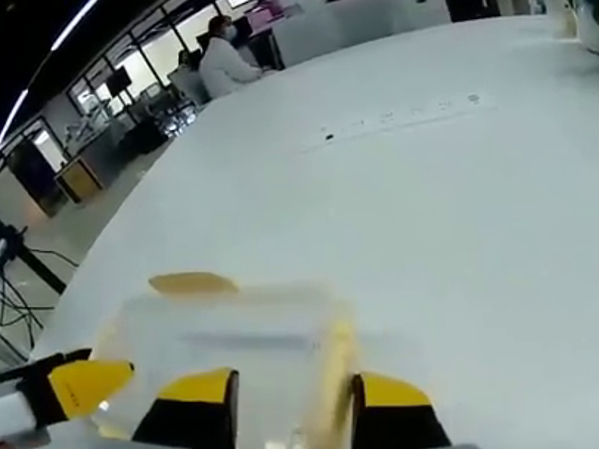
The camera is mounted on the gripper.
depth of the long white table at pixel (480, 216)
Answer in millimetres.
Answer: 213 mm
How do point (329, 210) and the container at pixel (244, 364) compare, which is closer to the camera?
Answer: the container at pixel (244, 364)
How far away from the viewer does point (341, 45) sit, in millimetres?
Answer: 827 mm
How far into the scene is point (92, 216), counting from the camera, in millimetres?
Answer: 2889 mm
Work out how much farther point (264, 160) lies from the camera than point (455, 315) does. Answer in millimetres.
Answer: 273 mm
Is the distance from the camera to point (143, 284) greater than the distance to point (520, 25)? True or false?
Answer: false
